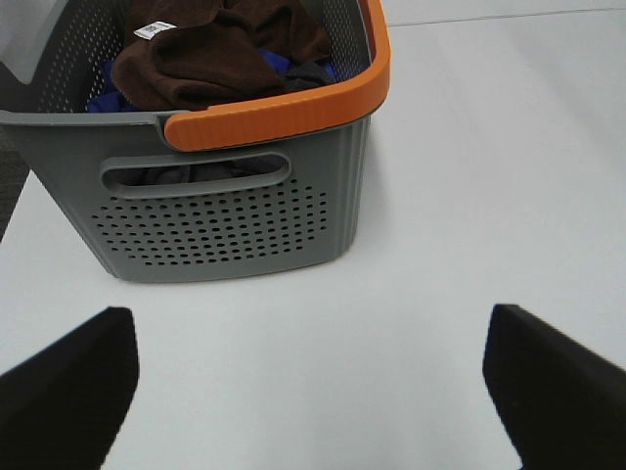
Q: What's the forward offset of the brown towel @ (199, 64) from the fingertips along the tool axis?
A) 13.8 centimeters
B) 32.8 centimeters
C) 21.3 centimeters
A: B) 32.8 centimeters
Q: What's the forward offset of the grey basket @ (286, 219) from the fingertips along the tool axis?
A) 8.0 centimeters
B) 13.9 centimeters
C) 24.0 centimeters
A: C) 24.0 centimeters
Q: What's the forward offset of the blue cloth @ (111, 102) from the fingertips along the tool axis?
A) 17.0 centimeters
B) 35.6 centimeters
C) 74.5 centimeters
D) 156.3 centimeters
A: B) 35.6 centimeters
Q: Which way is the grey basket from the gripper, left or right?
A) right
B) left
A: B) left
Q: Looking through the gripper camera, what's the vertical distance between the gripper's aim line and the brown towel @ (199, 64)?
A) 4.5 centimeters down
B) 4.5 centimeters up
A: B) 4.5 centimeters up
